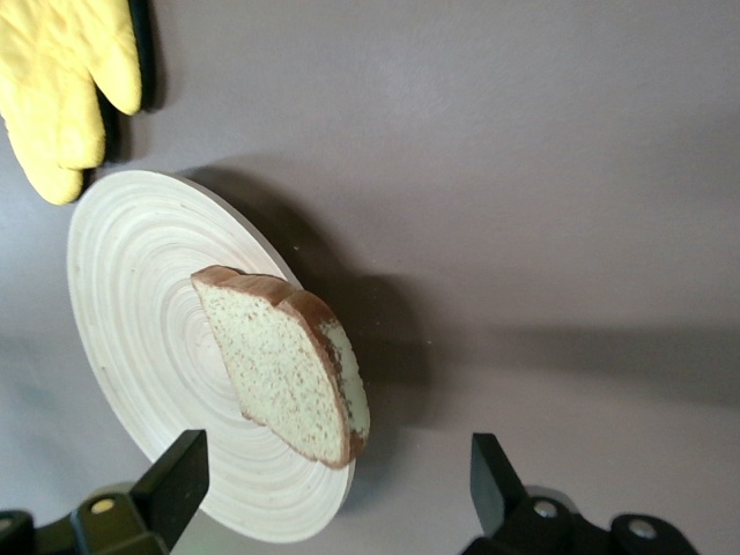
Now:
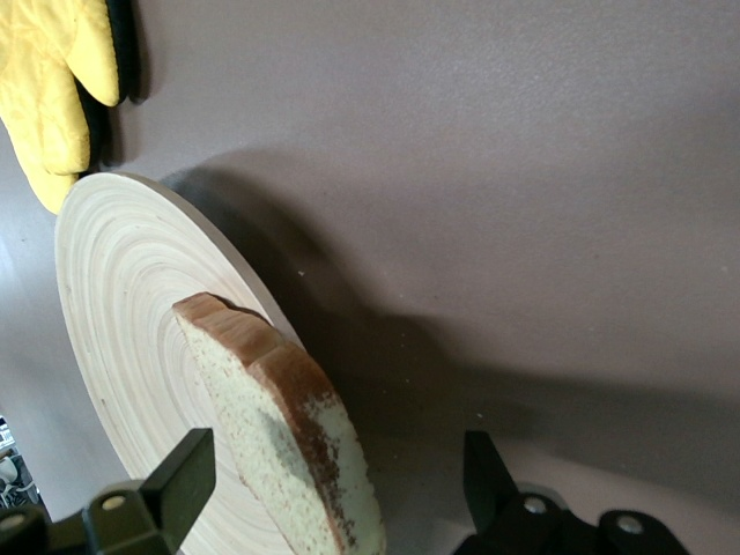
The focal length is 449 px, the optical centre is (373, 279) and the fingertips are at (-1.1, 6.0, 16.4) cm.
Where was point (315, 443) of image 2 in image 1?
[327, 349]
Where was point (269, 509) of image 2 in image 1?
[275, 426]
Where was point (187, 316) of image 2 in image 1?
[210, 281]
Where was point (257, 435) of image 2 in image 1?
[275, 359]
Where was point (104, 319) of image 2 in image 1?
[109, 295]
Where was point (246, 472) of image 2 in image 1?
[253, 404]
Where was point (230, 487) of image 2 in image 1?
[228, 432]
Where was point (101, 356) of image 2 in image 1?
[103, 328]
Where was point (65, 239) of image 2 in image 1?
[81, 225]
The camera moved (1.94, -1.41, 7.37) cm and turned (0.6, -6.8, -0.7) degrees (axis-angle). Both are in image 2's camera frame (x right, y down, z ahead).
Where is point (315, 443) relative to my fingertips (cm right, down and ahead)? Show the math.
In image 1: (327, 349)
Lens distortion: small
With the camera's turn undone = (327, 349) rotated by (-0.6, 6.8, 0.7) degrees = (380, 353)
Shift in y = 353 - 443 = -90 px
Pixels from centre = 353 - 279 = 74 px
Depth = (focal length * move down - pixels from centre * move ahead) / shift = (449 * (-1.41) - 74 * 7.37) / (-90) = (-633.09 - 545.38) / (-90) = -1178.47 / (-90) = 13.1 cm
Right of the camera = (x - centre x) * depth / focal length = (315 - 373) * 13.1 / 449 = -1.7 cm
Down from the camera = (y - centre y) * depth / focal length = (443 - 279) * 13.1 / 449 = 4.8 cm
Offset = (right, down, depth) - fingertips = (-1.7, 4.8, 13.1) - (-1.1, 6.0, 16.4) = (-0.6, -1.2, -3.3) cm
Between the fingers? maybe
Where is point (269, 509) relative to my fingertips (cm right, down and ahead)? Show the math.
In image 1: (275, 426)
Lens distortion: small
With the camera's turn undone = (275, 426) rotated by (-0.6, 6.8, 0.7) degrees = (328, 428)
Shift in y = 428 - 509 = -81 px
Pixels from centre = 428 - 279 = 149 px
Depth = (focal length * move down - pixels from centre * move ahead) / shift = (449 * (-1.41) - 149 * 7.37) / (-81) = (-633.09 - 1098.13) / (-81) = -1731.22 / (-81) = 21.4 cm
Right of the camera = (x - centre x) * depth / focal length = (269 - 373) * 21.4 / 449 = -5.0 cm
Down from the camera = (y - centre y) * depth / focal length = (509 - 279) * 21.4 / 449 = 11.0 cm
Offset = (right, down, depth) - fingertips = (-5.0, 11.0, 21.4) - (-1.1, 6.0, 16.4) = (-3.9, 5.0, 5.0) cm
Between the fingers? no
